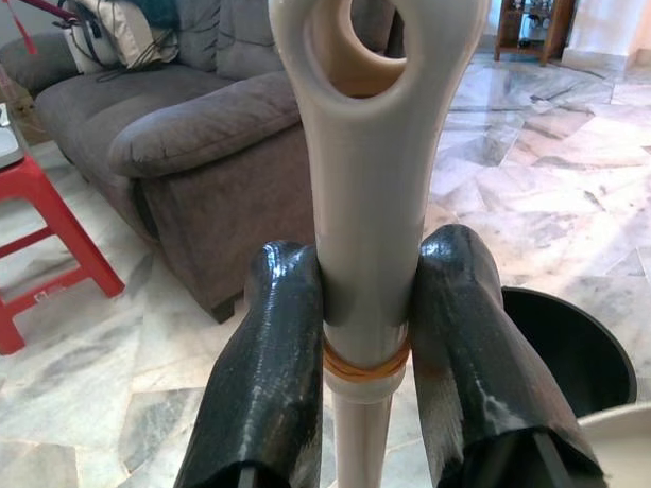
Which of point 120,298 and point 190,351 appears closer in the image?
point 190,351

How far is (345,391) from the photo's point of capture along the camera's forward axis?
0.11 metres

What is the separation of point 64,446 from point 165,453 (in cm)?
22.4

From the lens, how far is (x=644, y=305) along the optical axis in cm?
101.2

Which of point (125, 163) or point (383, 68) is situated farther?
point (125, 163)

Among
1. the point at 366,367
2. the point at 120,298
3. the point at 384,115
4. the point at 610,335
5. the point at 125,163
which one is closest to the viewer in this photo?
the point at 384,115

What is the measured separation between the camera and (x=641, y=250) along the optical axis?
1155 mm

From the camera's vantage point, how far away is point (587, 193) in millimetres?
1392

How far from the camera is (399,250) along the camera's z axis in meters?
0.08

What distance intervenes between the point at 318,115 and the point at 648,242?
1.43 metres

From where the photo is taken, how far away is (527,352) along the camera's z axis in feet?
0.21

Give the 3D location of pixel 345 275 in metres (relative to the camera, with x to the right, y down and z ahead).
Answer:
(0.004, 0.006, 0.085)

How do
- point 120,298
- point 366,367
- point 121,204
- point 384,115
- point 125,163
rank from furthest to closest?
point 120,298 → point 121,204 → point 125,163 → point 366,367 → point 384,115

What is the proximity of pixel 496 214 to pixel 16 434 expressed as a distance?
1358mm

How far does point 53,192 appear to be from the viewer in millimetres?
1096

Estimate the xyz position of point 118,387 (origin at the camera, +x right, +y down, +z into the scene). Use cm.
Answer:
(-47.5, 32.9, 100.6)

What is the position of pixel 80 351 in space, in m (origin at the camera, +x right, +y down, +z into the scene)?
(-0.620, 0.272, 1.110)

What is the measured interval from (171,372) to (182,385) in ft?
0.17

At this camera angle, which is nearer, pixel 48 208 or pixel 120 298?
pixel 48 208

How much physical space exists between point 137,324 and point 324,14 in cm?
123.1

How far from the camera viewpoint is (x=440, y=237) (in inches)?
3.56

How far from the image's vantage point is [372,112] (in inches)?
2.40

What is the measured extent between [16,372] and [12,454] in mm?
235
